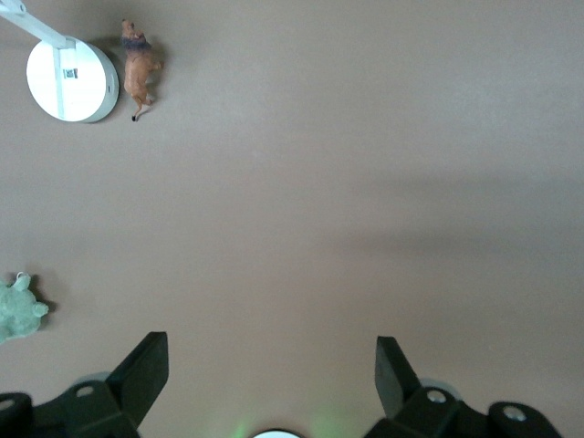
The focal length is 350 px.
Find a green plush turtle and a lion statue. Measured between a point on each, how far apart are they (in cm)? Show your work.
Green plush turtle: at (18, 307), depth ≈ 59.6 cm
Lion statue: at (140, 68), depth ≈ 48.5 cm
Offset in the image plane ≈ 44.0 cm
Depth offset = 59.6 − 48.5 = 11.1 cm
Total distance = √(offset in the image plane² + depth offset²) = √(44.0² + 11.1²) = 45.4 cm
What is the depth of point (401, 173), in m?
0.550
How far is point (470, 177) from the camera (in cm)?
54.6
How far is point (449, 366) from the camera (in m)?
0.623
